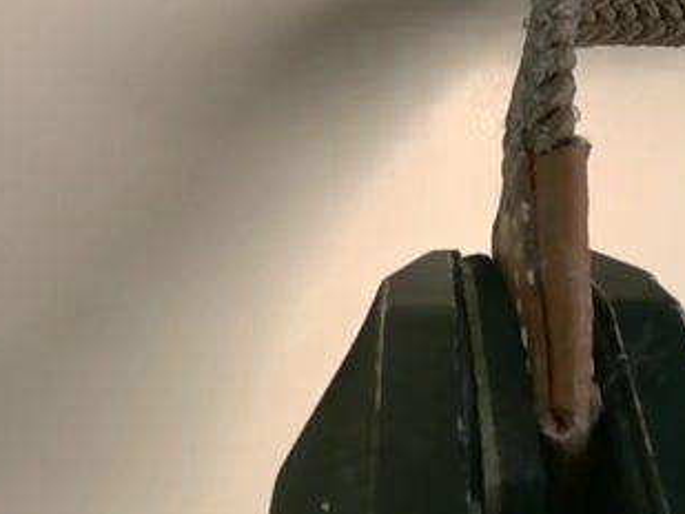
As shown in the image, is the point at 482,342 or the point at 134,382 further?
the point at 134,382

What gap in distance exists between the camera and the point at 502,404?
0.064 metres

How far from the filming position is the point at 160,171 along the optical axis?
131 mm

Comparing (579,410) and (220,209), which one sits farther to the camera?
(220,209)

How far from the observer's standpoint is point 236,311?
0.459 feet

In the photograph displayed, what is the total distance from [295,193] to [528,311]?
7.9 centimetres

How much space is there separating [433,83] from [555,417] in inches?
3.80

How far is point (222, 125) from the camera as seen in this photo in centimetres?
13.5

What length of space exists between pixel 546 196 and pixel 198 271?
0.077m

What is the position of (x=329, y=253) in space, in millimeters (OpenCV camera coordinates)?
(-2, -1, 147)

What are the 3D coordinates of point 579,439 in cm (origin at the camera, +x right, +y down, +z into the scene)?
(1.8, 1.4, 6.4)

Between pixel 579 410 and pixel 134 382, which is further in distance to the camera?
pixel 134 382

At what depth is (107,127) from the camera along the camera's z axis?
0.127m

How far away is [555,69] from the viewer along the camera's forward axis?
0.075 meters

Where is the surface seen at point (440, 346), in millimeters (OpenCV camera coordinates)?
(8, 7, 67)

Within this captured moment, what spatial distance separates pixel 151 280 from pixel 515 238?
74 millimetres

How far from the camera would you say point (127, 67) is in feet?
0.415

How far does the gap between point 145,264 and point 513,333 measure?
0.075 m

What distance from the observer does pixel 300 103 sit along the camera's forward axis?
140 mm

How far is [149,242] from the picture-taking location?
0.433 feet

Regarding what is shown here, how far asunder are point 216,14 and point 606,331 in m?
0.085
